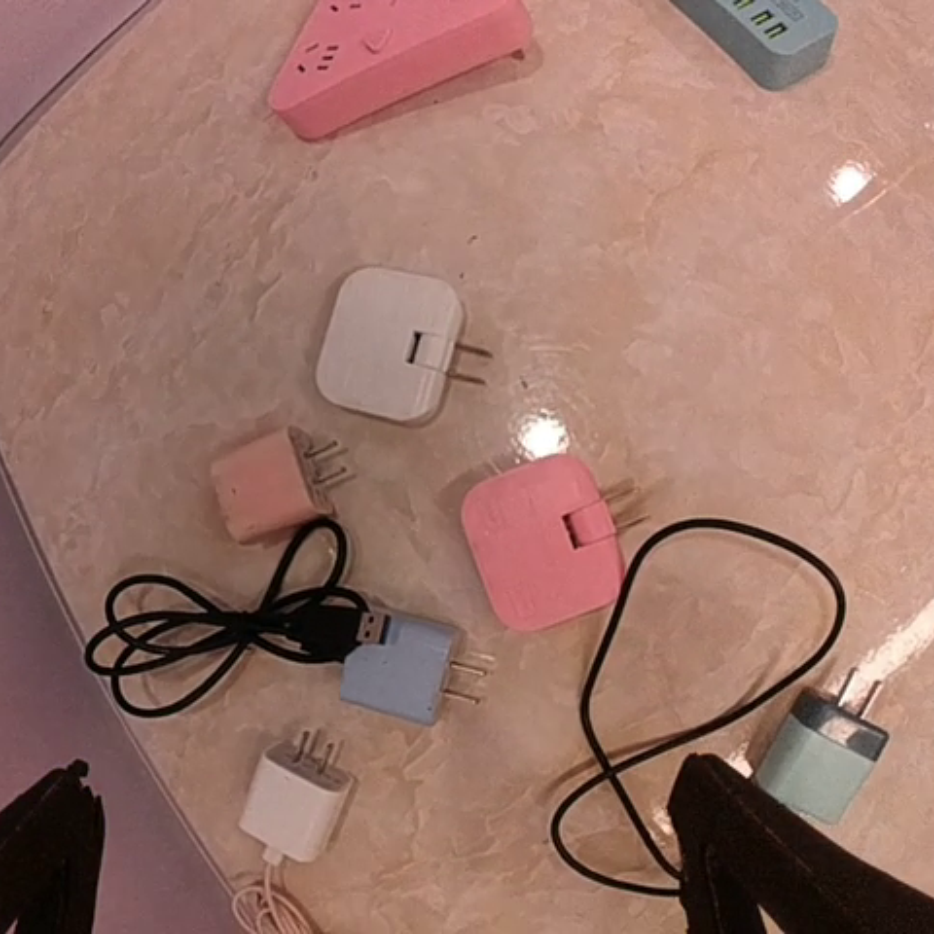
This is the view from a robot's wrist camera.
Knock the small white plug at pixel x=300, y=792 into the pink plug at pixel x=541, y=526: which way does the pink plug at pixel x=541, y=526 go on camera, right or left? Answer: right
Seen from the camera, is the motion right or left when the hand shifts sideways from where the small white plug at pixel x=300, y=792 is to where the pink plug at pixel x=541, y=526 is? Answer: right
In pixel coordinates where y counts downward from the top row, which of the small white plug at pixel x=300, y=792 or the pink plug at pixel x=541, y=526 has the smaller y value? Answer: the pink plug
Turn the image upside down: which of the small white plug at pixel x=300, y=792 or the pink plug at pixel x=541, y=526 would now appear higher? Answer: the small white plug
